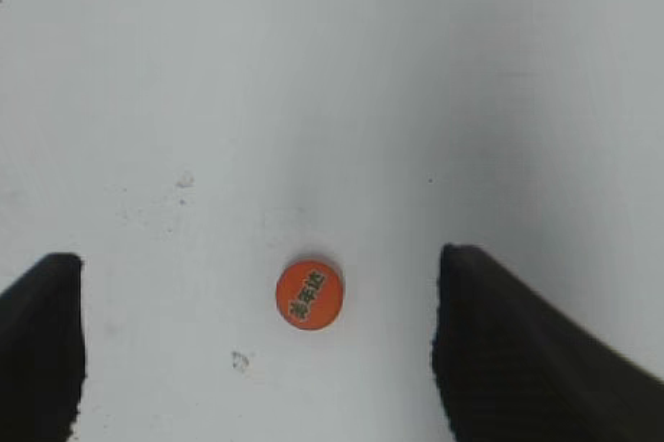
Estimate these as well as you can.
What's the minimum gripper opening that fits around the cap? That'd be about 2.9 cm.
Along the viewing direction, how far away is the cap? 29.8 cm, roughly.
